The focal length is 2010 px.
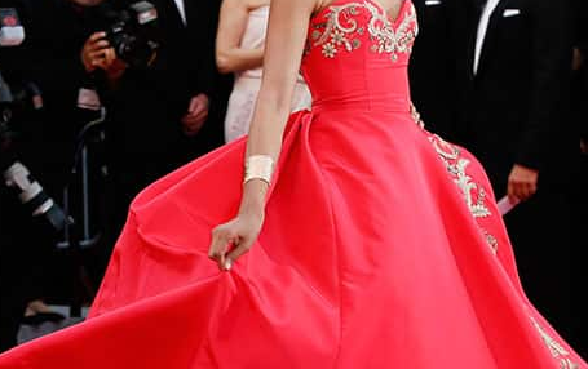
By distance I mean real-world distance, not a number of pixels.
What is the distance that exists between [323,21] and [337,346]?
70 centimetres

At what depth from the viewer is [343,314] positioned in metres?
3.82

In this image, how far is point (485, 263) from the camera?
4.01 m

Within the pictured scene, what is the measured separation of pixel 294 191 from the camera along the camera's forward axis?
13.2 feet

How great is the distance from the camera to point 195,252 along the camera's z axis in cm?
406

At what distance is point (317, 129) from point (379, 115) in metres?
0.13

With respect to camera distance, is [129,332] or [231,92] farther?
[231,92]

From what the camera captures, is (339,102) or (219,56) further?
(219,56)

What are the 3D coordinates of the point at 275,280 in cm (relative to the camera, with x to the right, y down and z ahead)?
(-3, 19, 388)

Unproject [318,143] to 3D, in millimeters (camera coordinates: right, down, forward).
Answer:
(50, -83, 4092)

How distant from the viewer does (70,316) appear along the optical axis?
26.7 feet

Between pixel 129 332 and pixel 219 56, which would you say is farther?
pixel 219 56

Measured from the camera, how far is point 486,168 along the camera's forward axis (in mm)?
7499

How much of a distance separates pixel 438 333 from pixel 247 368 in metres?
0.37

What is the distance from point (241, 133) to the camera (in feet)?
24.1

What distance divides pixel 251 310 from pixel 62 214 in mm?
3577

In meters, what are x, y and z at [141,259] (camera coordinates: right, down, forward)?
(-0.31, 0.16, 4.18)

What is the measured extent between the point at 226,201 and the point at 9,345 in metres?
3.68

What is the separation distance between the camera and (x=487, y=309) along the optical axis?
3.98 m

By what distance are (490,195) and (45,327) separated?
166 inches

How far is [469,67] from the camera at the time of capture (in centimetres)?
760
